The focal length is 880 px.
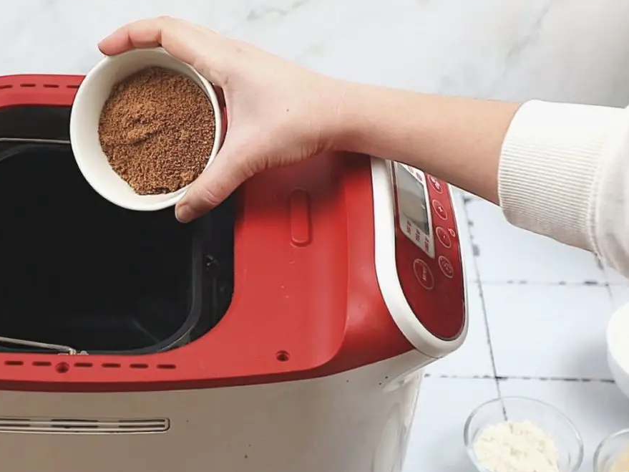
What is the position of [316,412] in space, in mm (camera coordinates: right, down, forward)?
(1, 113, 563)

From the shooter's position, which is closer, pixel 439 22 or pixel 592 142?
pixel 592 142

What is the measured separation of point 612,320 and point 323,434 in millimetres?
634

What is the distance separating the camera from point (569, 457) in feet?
3.28

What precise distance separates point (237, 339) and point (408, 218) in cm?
15

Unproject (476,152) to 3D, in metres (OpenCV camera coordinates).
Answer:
(0.11, -0.05, 0.57)

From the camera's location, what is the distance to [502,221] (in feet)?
4.07

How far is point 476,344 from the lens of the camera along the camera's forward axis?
44.2 inches

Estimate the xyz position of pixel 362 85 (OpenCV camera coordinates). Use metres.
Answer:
(0.03, -0.10, 0.60)

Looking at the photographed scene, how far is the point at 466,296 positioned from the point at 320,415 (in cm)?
14

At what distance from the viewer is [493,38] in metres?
1.06

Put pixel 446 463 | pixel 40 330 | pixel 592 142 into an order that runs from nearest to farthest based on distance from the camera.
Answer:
1. pixel 592 142
2. pixel 40 330
3. pixel 446 463

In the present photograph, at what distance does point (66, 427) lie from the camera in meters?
0.54

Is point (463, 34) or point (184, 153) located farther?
point (463, 34)

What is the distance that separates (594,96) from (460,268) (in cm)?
64

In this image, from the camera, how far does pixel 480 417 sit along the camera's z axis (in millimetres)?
1036

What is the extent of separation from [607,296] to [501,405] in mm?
245

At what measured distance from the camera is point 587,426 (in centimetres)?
106

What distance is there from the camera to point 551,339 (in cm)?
113

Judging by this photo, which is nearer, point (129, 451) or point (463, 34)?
point (129, 451)

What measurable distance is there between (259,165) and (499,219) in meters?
0.72

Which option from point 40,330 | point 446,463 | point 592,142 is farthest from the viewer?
point 446,463

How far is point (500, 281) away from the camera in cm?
118
